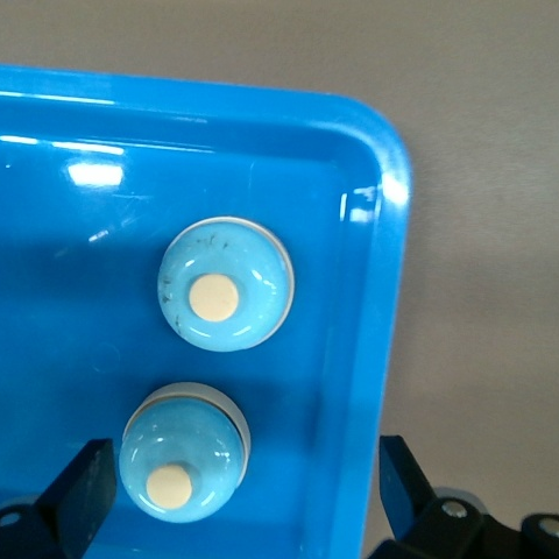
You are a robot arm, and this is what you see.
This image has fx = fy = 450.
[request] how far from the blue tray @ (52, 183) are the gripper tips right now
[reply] 16.0 cm
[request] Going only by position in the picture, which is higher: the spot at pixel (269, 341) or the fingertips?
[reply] the spot at pixel (269, 341)
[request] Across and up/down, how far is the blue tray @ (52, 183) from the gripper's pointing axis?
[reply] left: 10.0 cm, then up: 10.1 cm
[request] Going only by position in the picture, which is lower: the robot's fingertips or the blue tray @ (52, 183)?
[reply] the robot's fingertips
